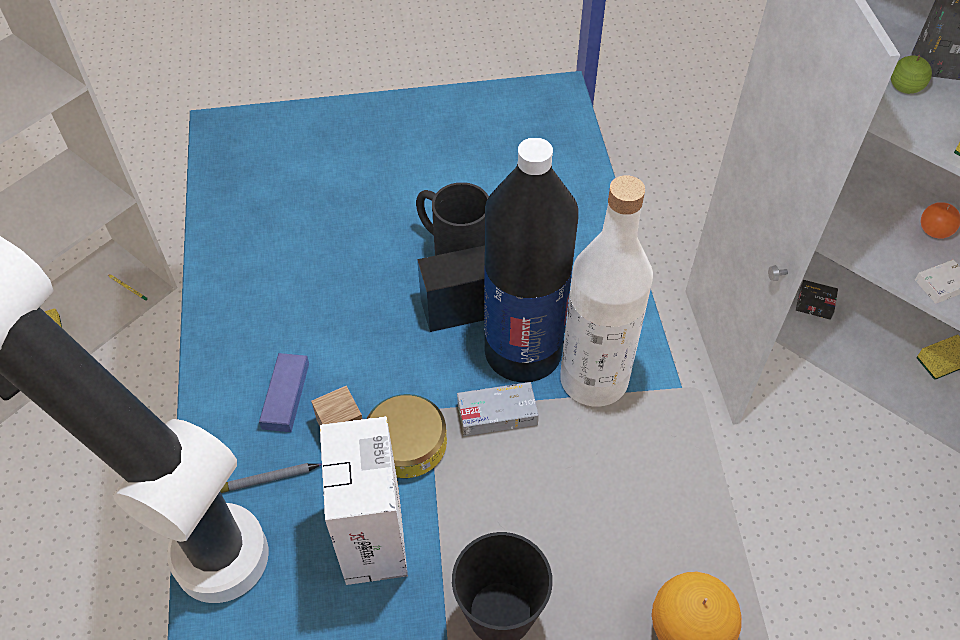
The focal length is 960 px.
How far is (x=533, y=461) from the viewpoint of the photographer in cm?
100.1

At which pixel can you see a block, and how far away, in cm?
[284, 392], 103.2 cm

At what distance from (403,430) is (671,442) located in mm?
283

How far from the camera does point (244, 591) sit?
915 millimetres

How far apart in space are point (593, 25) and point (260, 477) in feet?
4.840

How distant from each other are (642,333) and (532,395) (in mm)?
164

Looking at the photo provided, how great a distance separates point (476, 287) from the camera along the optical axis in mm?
1054

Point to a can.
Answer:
(413,433)

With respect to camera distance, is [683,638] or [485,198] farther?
[485,198]

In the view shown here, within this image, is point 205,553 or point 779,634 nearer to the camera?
point 205,553

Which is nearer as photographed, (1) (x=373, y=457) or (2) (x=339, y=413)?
(1) (x=373, y=457)

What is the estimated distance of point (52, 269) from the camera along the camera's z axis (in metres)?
2.267

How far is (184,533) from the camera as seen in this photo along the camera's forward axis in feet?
2.531

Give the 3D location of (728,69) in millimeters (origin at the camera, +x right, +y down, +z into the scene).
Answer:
(695, -700, 2678)

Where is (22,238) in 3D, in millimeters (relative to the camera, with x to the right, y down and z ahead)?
(-916, -163, 1918)

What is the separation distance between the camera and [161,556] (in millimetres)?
1852

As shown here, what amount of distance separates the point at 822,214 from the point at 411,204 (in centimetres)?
67.2

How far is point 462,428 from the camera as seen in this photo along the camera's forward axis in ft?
3.344

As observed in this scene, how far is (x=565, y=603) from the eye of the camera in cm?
91.3
